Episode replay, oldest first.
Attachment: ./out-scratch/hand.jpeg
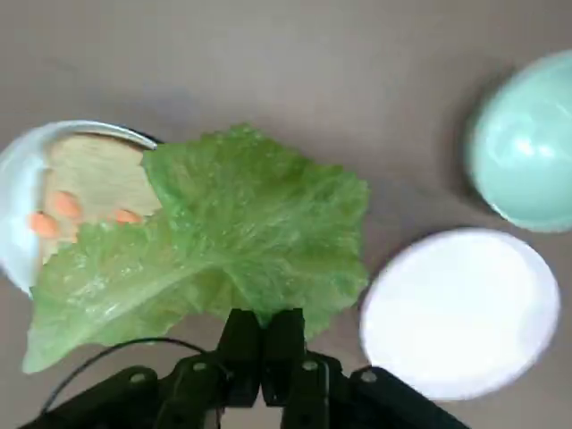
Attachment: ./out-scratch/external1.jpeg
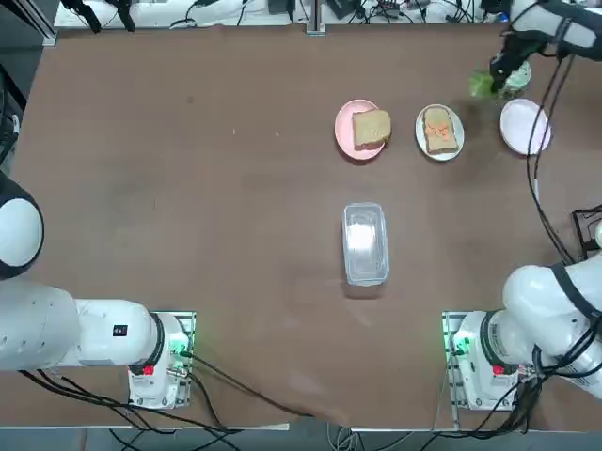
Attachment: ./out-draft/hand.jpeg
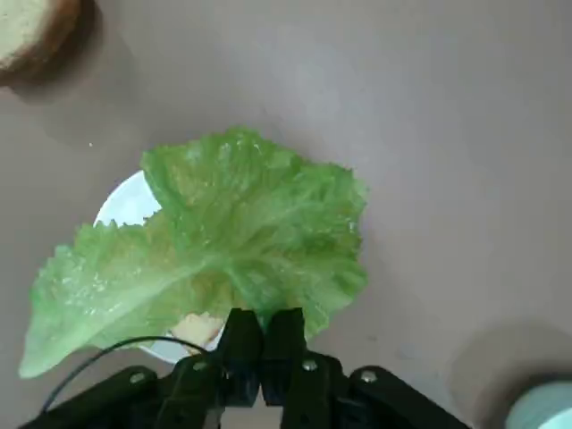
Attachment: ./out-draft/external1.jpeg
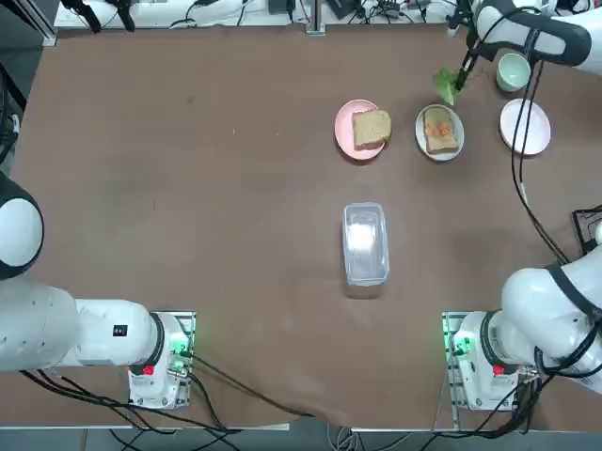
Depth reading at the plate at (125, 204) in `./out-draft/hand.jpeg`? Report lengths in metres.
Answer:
around 0.286m
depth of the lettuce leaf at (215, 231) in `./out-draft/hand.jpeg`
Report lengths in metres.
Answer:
around 0.147m
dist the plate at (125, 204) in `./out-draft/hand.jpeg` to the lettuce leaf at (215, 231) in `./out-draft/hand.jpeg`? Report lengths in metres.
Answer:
around 0.175m
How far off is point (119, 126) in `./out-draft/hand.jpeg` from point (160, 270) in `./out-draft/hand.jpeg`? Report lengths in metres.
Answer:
around 0.193m
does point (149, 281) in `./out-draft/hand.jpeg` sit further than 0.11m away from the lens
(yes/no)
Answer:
yes
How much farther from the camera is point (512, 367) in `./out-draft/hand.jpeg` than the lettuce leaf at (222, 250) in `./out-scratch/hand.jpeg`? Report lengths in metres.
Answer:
0.175m
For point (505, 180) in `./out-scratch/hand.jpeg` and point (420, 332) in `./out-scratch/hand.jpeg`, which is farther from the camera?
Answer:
point (420, 332) in `./out-scratch/hand.jpeg`
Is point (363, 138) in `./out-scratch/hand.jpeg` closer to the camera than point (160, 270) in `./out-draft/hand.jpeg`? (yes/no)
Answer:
no
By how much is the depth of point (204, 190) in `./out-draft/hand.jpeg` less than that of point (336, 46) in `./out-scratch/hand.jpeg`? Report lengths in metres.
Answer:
0.116m
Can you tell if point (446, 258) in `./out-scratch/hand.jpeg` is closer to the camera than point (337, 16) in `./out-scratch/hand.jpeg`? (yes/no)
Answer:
no
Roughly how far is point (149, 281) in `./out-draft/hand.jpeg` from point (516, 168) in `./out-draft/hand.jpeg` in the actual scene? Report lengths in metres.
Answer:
around 0.289m
